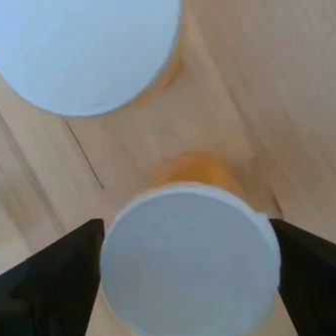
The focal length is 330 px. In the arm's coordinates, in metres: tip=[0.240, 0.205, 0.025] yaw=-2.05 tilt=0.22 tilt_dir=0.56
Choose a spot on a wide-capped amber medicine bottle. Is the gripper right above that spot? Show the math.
Wide-capped amber medicine bottle: at (190, 268)
Spot straight below the gripper: (194, 233)
Error right in the picture ~ 0.001 m
Error up in the picture ~ 0.004 m
Picture right, in the arm's axes = (cos(yaw), sin(yaw)) = (cos(-2.05), sin(-2.05)) = (-0.461, -0.887)
Picture up, in the arm's axes = (-sin(yaw), cos(yaw)) = (0.887, -0.461)
Move = error right * picture right + error up * picture up = 0.001 * (-0.461, -0.887) + 0.004 * (0.887, -0.461) = (0.003, -0.003) m
Goal = tip + move = (0.240, 0.205) + (0.003, -0.003) = (0.243, 0.202) m
Distance to move = sqrt(0.003**2 + (-0.003)**2) = 0.004 m
Lined up (within 0.02 m)? 0.004 < 0.02, so yes
